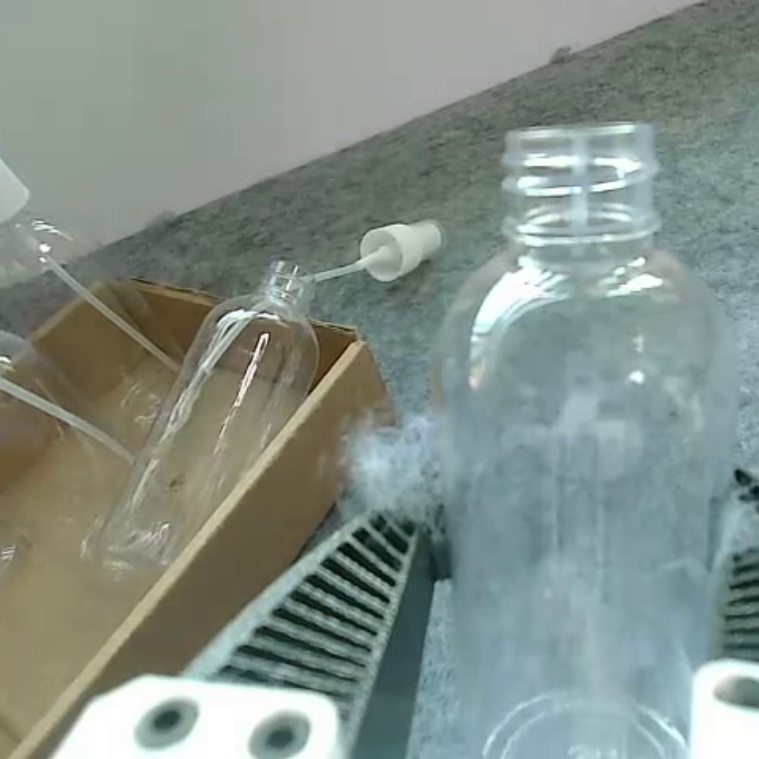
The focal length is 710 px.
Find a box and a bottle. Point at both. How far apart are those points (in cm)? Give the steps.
Box: at (67, 636), depth ≈ 23.6 cm
Bottle: at (250, 367), depth ≈ 23.9 cm
Offset across the image ≈ 10.7 cm
Depth offset = 23.9 - 23.6 = 0.3 cm
Distance = √(offset across the image² + depth offset²) = √(10.7² + 0.3²) = 10.7 cm
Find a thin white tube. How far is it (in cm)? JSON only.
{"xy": [10, 388], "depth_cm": 20.9}
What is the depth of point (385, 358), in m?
0.30
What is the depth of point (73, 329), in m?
0.28
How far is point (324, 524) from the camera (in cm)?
24.5
